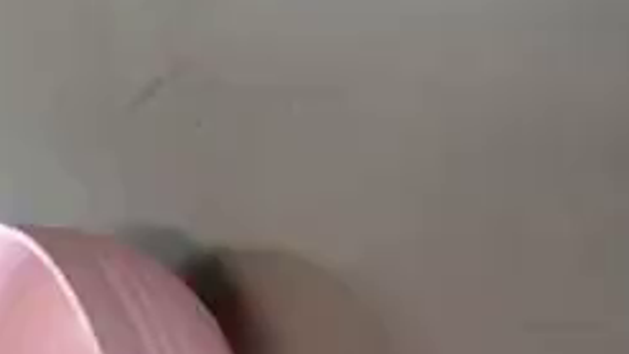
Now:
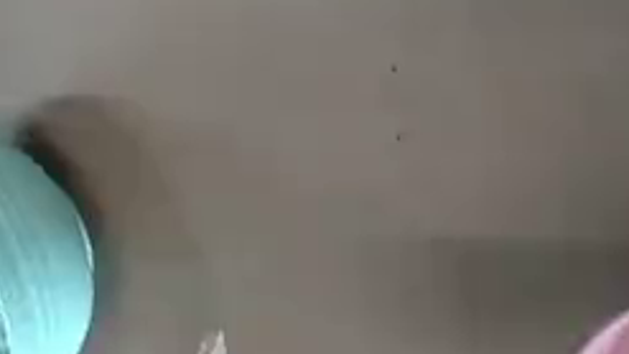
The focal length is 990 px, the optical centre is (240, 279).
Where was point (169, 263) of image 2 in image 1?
out of view
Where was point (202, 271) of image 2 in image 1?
out of view
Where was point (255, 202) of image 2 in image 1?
out of view
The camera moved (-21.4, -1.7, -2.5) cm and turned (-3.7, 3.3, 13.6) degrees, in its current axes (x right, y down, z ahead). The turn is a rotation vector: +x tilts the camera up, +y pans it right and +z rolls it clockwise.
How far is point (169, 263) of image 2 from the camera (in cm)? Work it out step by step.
In image 1: out of view, so can't triangulate
Estimated depth ~ 56.9 cm
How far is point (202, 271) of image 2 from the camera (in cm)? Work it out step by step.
In image 1: out of view, so can't triangulate
Estimated depth ~ 54.8 cm
